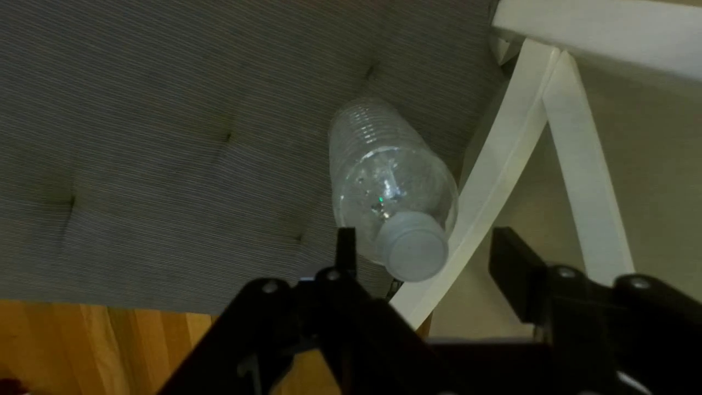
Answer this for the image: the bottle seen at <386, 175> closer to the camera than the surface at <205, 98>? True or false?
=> True.
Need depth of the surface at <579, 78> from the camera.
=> Roughly 26.2 cm.
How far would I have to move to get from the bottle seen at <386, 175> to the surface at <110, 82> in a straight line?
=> Roughly 22.9 cm.
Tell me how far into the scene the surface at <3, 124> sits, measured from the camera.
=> Roughly 29.2 cm.
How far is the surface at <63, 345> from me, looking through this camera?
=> Roughly 98.2 cm.
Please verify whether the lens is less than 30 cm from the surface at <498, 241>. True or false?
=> True.
